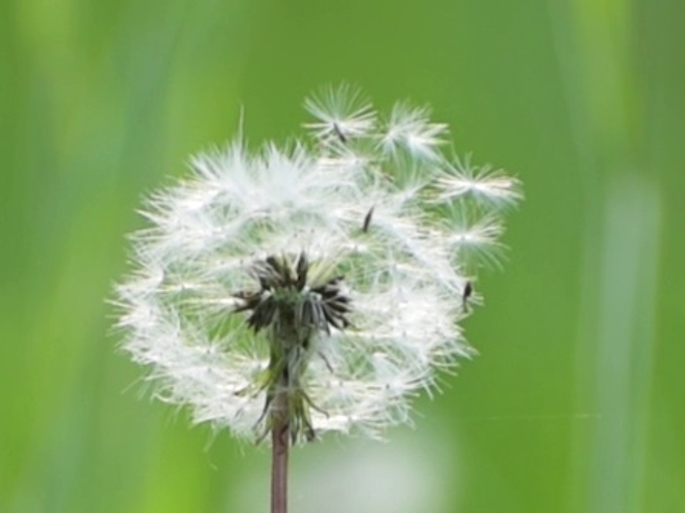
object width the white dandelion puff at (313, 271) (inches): 1.9
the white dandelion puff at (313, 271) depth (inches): 13.3
